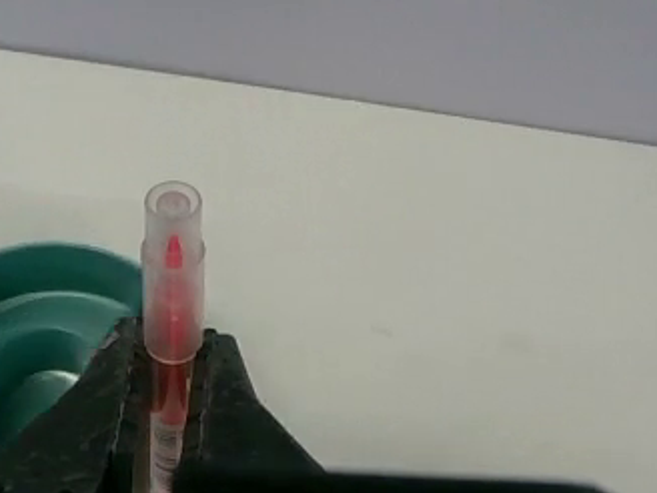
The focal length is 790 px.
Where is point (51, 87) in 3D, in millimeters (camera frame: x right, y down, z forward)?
(-167, -96, 457)

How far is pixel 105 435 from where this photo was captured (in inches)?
3.49

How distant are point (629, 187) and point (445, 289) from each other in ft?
0.485

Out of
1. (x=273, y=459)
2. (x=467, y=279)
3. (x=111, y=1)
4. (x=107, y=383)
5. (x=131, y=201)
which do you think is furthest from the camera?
(x=467, y=279)

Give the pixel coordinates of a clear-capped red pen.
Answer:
[173,263]

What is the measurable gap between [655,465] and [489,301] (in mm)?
128

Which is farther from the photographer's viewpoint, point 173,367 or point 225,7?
point 225,7

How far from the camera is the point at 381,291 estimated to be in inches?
18.28

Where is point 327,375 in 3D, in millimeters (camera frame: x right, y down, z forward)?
(-2, 72, 439)

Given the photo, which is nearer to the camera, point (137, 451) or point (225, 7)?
point (137, 451)

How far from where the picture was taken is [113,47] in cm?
45.7

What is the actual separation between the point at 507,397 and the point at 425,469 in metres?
0.065

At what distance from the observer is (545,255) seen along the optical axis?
498 millimetres

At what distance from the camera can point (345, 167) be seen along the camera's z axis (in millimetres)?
486

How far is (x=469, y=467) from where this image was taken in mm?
441

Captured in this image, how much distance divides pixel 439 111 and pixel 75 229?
0.239 meters

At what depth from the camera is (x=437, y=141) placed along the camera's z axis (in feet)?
1.669

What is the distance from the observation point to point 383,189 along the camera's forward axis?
1.599ft
